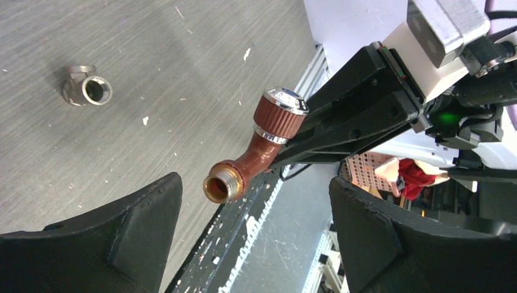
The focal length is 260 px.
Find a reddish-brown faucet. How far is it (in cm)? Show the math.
Location: (282, 110)
Opposite edges: (217, 203), (293, 92)
Size in pixels = √((293 - 217)² + (203 - 92)²) = 135 px
True size ≈ 9.7 cm
Depth = focal length · true size / size in pixels = 260 · 9.7 / 135 = 18.7 cm
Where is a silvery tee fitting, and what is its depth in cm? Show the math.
Location: (86, 88)
Opposite edges: (86, 65), (86, 104)
Size in pixels = 104 - 65 = 39 px
True size ≈ 3.6 cm
Depth = focal length · true size / size in pixels = 260 · 3.6 / 39 = 24.0 cm
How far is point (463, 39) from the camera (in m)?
0.144
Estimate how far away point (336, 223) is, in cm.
13.2
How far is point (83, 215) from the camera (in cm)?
8.5
